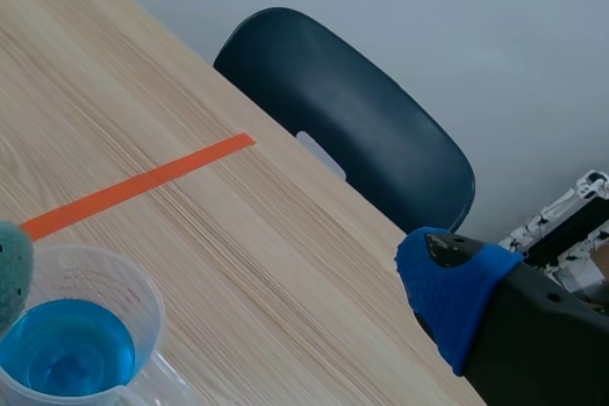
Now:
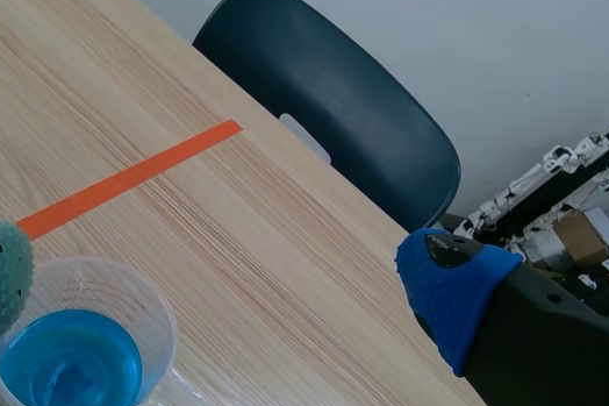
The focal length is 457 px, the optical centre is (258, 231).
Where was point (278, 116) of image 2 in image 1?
[294, 134]
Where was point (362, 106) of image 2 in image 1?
[375, 122]
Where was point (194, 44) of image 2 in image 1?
[214, 65]
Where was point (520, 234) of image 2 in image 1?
[554, 263]
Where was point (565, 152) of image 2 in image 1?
[600, 178]
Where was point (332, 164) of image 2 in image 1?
[347, 180]
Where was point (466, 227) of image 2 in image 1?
hidden
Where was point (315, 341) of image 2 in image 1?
[317, 347]
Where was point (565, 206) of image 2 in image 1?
[603, 234]
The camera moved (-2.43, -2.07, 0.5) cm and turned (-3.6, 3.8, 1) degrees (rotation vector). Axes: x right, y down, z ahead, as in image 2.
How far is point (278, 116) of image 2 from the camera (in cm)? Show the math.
Same point in image 1: (294, 134)
Lens distortion: small
Corrected for the turn = (294, 134) rotated by (3.6, -3.8, -1) degrees = (262, 104)
Disparity in x = 262 - 278 = -16 px
Pixels from centre = 262 - 258 = 4 px
Depth = (focal length * move right - pixels from centre * move ahead) / disparity = (457 * (-2.43) - 4 * 0.5) / (-16) = (-1110.51 - 2) / (-16) = -1112.51 / (-16) = 69.5 cm
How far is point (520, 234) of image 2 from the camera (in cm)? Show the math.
Same point in image 1: (554, 263)
Lens distortion: small
Corrected for the turn = (554, 263) rotated by (3.6, -3.8, -1) degrees = (512, 229)
Disparity in x = 512 - 520 = -8 px, too small to triangulate
Depth: about 186.7 cm
